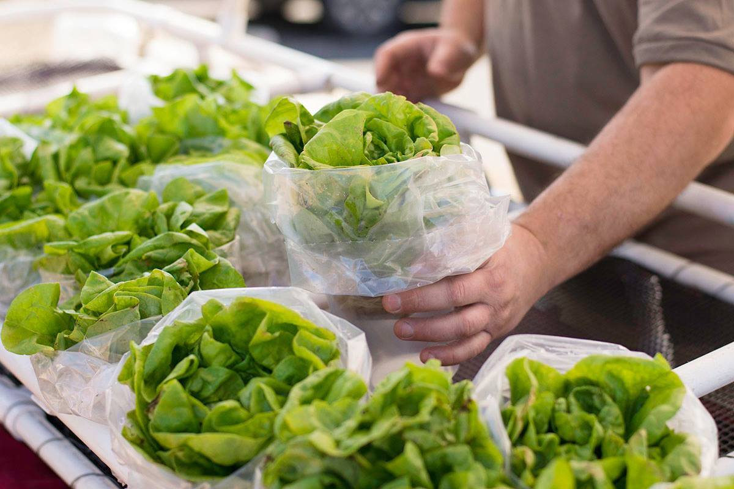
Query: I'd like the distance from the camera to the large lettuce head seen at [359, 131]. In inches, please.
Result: ~44.3 inches.
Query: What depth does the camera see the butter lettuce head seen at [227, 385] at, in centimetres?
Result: ~102.7 centimetres.
